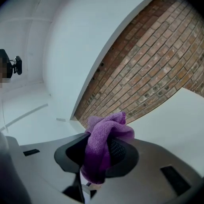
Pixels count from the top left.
Quick one: the surface at (x=75, y=128) or the nubby cloth located at (x=103, y=144), which is farther out from the camera?
surface at (x=75, y=128)
How far does the camera sit from the surface at (x=65, y=58) in centimeters?
59.5
The surface at (x=48, y=99) and the surface at (x=127, y=105): which one is nearer to the camera?
surface at (x=127, y=105)
Which sits in front relative to the camera, the surface at (x=138, y=78) or the surface at (x=53, y=109)?
surface at (x=138, y=78)
